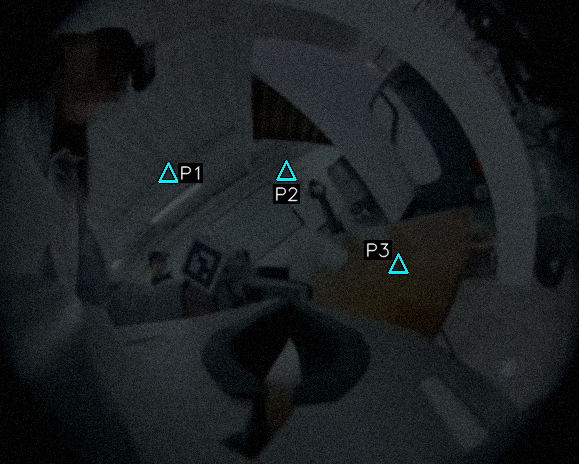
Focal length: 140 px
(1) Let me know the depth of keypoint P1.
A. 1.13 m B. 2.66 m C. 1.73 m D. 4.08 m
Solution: C.
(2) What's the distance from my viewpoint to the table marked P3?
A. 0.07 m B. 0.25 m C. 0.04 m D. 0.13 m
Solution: B.
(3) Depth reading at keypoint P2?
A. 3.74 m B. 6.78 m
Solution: A.
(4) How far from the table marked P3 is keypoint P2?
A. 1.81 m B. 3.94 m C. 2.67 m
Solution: B.
